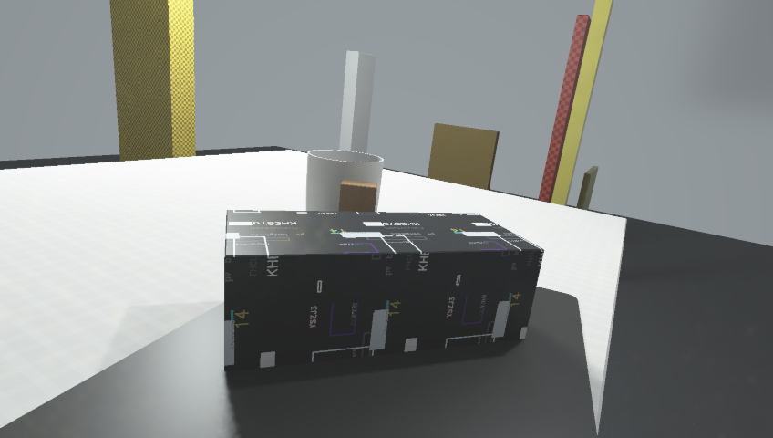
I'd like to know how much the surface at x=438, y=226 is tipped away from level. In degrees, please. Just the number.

0

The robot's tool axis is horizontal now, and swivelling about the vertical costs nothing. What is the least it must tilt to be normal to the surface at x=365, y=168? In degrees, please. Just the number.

0

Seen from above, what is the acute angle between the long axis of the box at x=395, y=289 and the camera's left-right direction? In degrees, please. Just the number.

19

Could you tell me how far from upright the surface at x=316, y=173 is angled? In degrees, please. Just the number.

0

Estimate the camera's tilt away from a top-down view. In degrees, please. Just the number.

74

